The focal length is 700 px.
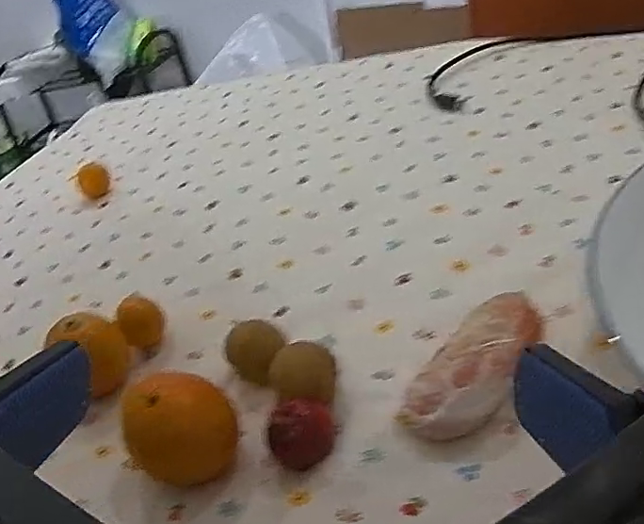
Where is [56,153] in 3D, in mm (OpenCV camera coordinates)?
(-219, -87, 549)

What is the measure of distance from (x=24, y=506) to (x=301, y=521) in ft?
0.525

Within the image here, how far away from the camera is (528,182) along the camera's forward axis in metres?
0.342

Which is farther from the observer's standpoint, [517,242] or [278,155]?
[278,155]

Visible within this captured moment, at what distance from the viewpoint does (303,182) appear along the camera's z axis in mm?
401

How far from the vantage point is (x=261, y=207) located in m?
0.387

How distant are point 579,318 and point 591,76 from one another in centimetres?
23.2

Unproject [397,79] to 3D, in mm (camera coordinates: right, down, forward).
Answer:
(55, -131, 496)

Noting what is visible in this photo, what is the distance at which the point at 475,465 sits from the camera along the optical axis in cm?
21.5

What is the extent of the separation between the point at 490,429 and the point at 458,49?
359 mm

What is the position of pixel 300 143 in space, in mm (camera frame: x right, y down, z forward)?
(-14, -76, 448)

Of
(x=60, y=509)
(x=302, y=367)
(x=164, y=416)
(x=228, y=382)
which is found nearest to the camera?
(x=60, y=509)

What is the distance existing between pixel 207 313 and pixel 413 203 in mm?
117

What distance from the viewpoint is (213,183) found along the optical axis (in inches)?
16.82

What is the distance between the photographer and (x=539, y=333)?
241mm

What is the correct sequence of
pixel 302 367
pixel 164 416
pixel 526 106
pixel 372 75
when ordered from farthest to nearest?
pixel 372 75, pixel 526 106, pixel 302 367, pixel 164 416

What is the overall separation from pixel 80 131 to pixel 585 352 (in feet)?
1.567

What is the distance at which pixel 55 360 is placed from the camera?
0.390 ft

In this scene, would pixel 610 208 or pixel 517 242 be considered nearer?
pixel 610 208

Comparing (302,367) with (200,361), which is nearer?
(302,367)

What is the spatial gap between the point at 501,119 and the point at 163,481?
287mm

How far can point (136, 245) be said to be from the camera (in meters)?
0.386

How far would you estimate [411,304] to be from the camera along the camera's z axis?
0.287 metres
